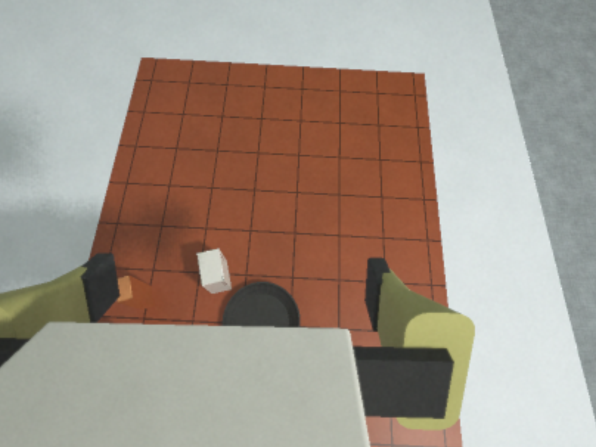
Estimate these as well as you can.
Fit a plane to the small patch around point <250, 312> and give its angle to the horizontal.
0°
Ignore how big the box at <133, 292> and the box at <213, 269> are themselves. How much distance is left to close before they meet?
58 millimetres
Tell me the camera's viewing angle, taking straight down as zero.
19°
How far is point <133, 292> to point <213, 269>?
71 millimetres
